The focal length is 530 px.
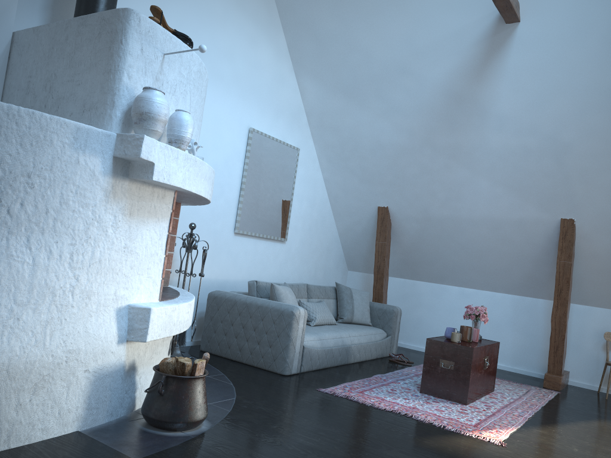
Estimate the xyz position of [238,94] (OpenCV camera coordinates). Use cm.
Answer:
(-72, -146, 573)

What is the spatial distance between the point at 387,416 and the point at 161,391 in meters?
1.72

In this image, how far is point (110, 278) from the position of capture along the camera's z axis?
9.64ft

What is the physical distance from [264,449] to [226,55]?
13.3 ft

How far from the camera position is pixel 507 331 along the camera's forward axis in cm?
670

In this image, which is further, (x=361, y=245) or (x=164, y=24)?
(x=361, y=245)

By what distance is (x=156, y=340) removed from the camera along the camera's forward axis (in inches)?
134

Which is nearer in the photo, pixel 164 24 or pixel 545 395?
pixel 164 24

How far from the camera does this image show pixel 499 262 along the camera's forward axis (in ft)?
21.5

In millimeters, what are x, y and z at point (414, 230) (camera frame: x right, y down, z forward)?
(1437, 20, 6947)

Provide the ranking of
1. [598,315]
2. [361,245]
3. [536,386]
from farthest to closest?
[361,245]
[598,315]
[536,386]

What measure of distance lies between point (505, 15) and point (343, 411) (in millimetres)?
3746

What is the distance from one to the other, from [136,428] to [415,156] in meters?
4.50

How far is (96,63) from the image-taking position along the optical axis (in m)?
3.02

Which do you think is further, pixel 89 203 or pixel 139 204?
pixel 139 204

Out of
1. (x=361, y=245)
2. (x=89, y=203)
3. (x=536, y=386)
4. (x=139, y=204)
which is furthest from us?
(x=361, y=245)

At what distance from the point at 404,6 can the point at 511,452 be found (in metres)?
4.21

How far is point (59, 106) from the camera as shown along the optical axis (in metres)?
3.16

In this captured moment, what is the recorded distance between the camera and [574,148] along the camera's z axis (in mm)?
5293

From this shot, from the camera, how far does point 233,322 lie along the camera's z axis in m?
5.03

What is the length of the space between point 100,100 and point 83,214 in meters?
0.67

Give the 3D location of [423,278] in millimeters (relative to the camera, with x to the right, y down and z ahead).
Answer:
(1645, 692, 7348)

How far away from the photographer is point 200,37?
17.1 ft
